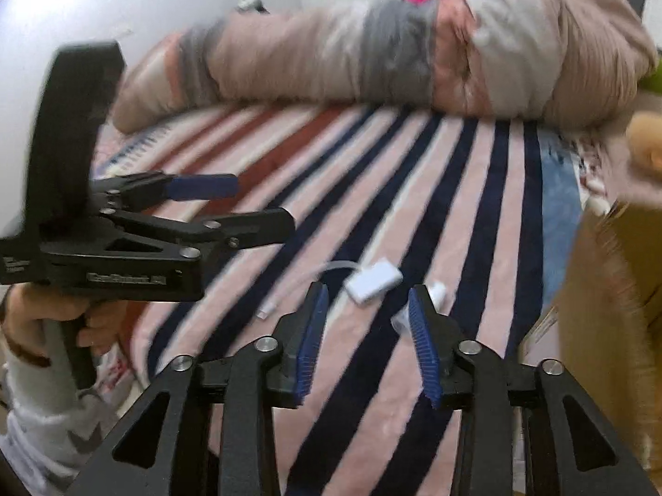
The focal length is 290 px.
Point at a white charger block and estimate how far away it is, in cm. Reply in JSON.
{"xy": [381, 276], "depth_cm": 27.6}
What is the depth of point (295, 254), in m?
0.317
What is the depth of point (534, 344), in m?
0.174
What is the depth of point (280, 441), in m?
0.171
